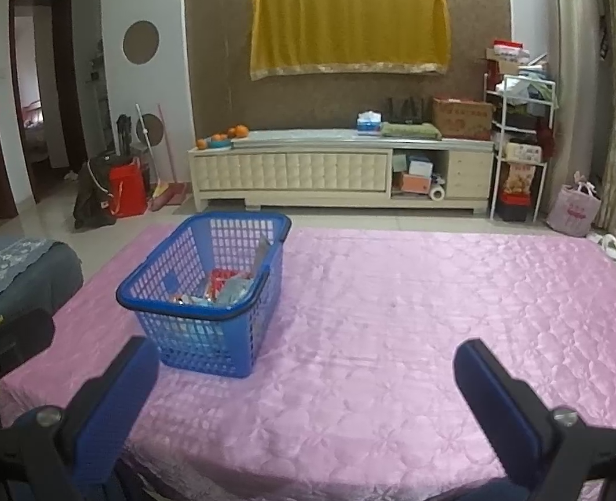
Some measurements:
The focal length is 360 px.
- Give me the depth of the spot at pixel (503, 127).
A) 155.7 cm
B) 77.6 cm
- A)
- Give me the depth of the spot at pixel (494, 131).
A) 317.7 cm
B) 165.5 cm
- B)
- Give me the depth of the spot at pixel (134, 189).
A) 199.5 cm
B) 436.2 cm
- A)
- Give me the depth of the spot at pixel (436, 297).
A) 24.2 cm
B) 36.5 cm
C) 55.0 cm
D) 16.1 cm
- C)
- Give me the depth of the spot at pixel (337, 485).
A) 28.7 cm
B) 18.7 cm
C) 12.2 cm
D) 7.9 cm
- A)
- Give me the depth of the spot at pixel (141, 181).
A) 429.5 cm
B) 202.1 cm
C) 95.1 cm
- B)
